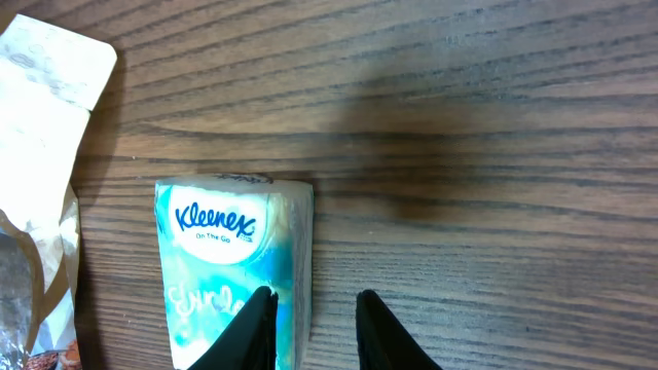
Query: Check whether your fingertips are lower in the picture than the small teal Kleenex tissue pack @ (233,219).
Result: yes
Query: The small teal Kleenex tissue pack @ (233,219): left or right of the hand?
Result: left
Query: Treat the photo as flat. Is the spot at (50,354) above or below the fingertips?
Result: below
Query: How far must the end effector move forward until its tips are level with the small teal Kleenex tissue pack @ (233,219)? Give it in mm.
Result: 18
